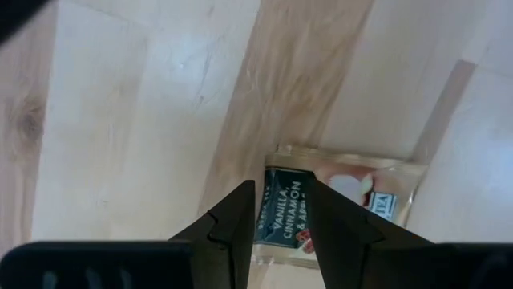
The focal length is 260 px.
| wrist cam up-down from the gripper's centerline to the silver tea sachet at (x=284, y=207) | down 1.7 cm |
